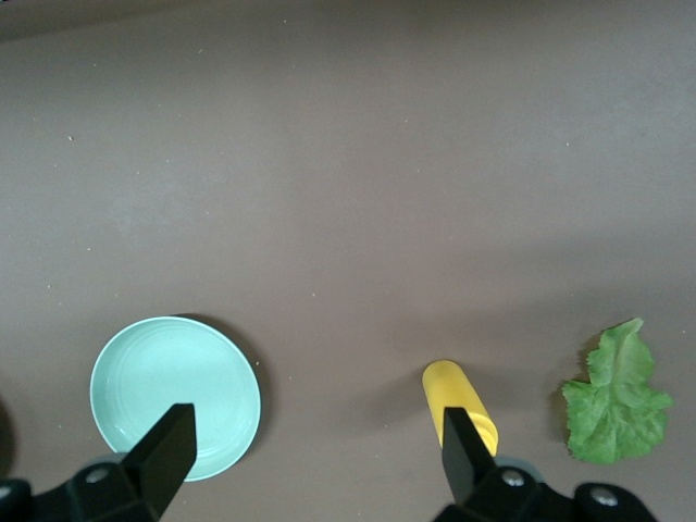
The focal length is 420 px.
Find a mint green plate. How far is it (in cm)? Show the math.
Position in the image: (163, 361)
Endpoints: (97, 362), (257, 427)
Span in pixels = √((257 − 97)² + (427 − 362)²) = 173 px
True span ≈ 19.7 cm
Depth = focal length × true span ÷ span in pixels = 420 × 19.7 ÷ 173 = 47.8 cm
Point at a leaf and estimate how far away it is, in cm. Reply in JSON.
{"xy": [617, 419], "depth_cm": 46.9}
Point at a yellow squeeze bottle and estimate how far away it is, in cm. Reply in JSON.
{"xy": [448, 386], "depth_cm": 40.8}
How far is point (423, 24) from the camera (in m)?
0.436
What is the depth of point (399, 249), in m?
0.466
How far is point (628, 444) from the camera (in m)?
0.474
